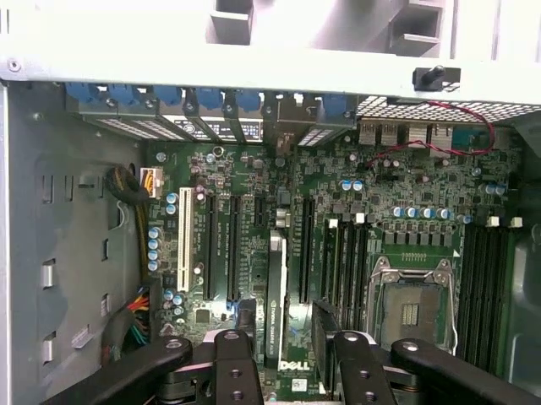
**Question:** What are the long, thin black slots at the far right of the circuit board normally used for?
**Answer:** Holding memory modules

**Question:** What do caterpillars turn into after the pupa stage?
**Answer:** Butterflies or moths

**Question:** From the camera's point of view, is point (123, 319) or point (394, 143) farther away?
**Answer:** Point (394, 143).

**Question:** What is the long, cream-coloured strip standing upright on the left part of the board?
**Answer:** An expansion card slot

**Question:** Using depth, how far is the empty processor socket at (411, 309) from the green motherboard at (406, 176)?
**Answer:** 117 mm.

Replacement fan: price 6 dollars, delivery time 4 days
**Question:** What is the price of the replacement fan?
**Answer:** 6 dollars

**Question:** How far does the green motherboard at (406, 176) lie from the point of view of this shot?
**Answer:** 286 mm.

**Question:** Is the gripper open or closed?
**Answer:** Open

